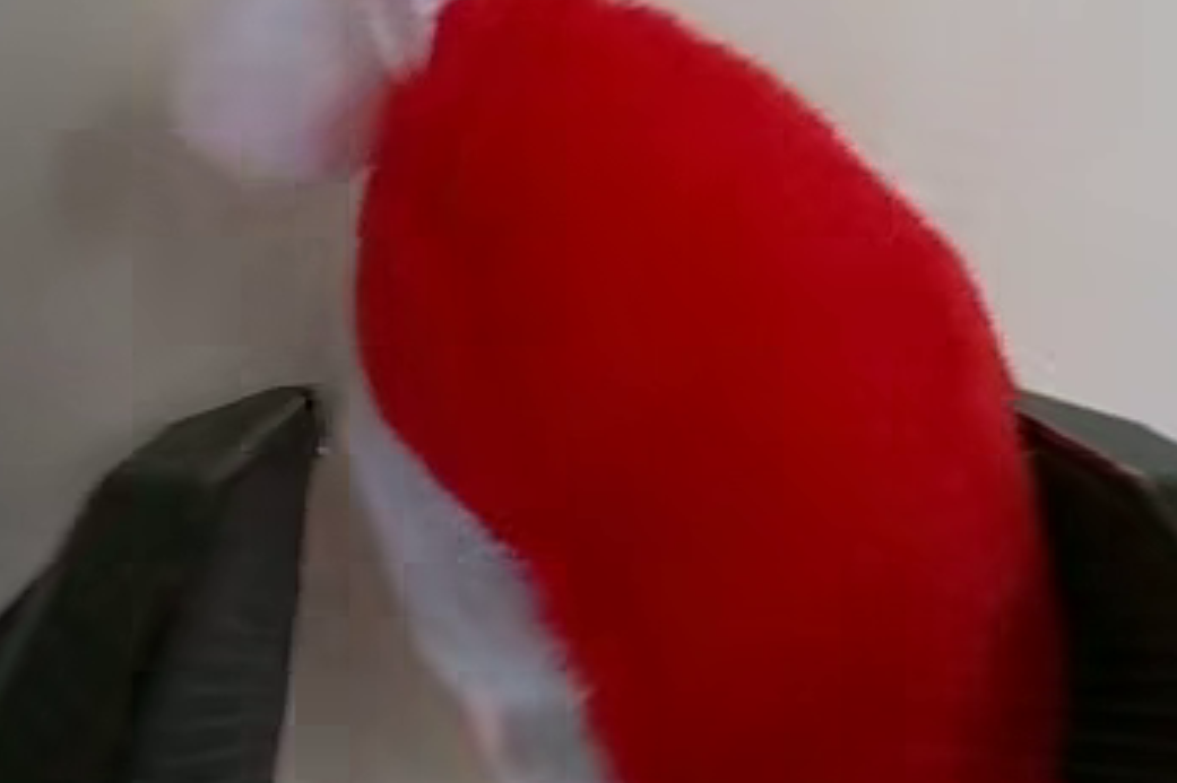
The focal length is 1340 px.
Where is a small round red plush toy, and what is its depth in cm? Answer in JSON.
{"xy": [683, 425], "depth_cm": 7.1}
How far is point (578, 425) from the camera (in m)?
0.073
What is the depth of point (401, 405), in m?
0.083
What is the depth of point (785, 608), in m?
0.070
